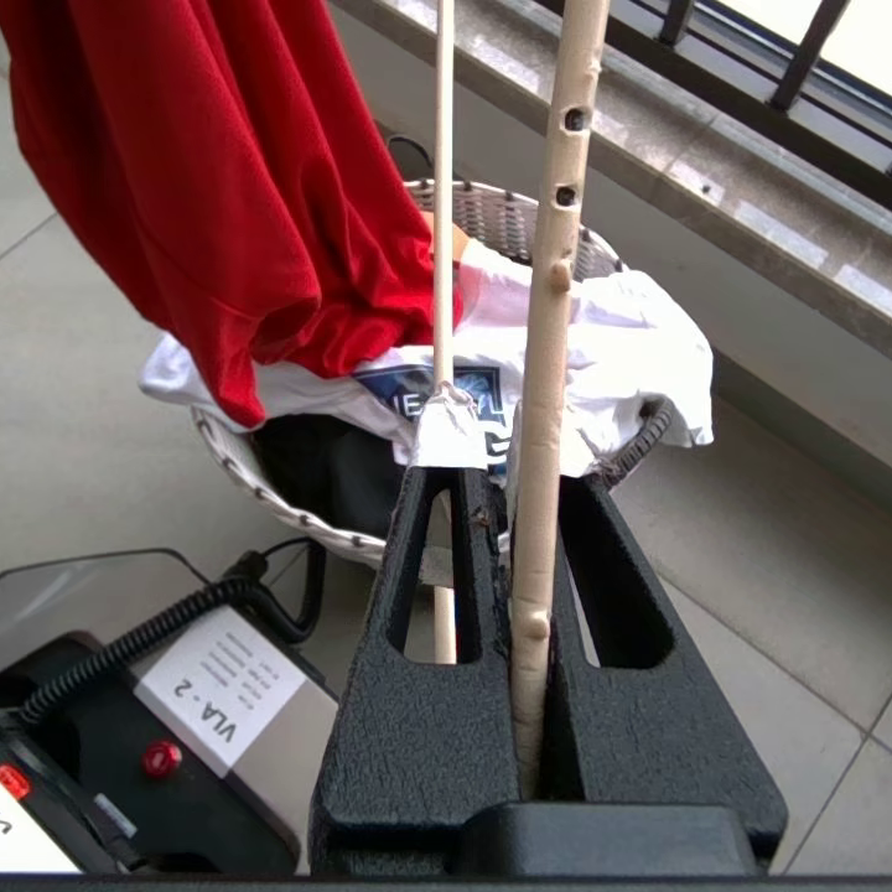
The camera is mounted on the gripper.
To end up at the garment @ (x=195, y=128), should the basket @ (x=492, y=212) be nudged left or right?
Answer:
left
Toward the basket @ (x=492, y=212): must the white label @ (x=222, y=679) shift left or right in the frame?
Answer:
right
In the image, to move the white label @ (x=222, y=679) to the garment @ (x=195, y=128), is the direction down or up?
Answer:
up
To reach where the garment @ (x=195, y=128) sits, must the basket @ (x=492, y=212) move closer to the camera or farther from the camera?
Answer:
closer
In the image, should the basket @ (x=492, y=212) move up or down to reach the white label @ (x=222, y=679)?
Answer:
down
